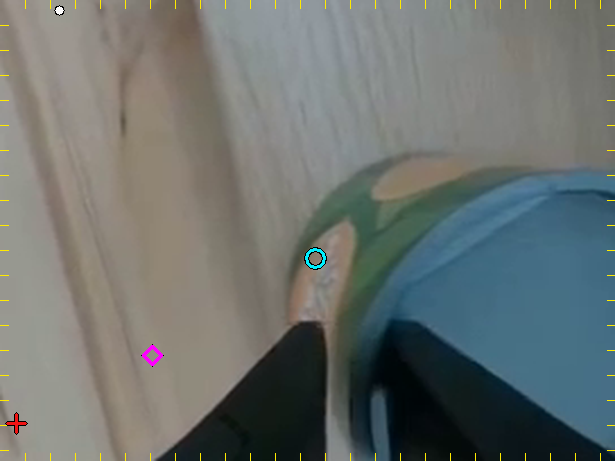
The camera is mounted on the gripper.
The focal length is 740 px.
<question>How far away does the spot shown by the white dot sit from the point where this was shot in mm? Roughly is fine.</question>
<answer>around 179 mm</answer>
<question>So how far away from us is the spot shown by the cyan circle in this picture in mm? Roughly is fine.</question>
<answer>around 137 mm</answer>
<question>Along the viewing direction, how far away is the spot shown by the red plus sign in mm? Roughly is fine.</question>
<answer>around 190 mm</answer>
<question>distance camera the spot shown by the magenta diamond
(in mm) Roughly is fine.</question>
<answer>around 195 mm</answer>
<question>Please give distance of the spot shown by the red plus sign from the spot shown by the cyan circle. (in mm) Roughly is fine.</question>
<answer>around 105 mm</answer>
